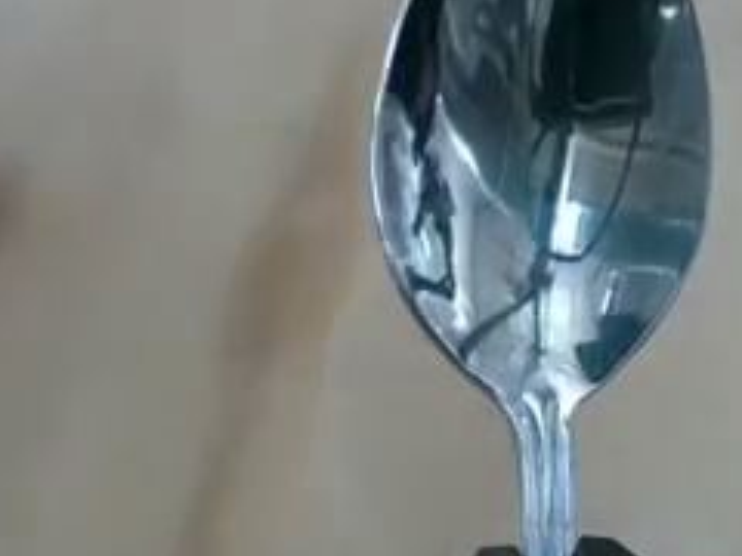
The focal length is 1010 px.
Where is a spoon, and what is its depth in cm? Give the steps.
Pixel: (539, 134)
Endpoints: (388, 253), (694, 253)
Apparent span = 694 - 388 = 306 px
Actual span ≈ 3.3 cm
Distance from the camera = focal length * actual span / apparent span = 1010 * 3.3 / 306 = 10.9 cm
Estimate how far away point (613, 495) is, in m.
0.195
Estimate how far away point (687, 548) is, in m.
0.192
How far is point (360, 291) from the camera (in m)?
0.209
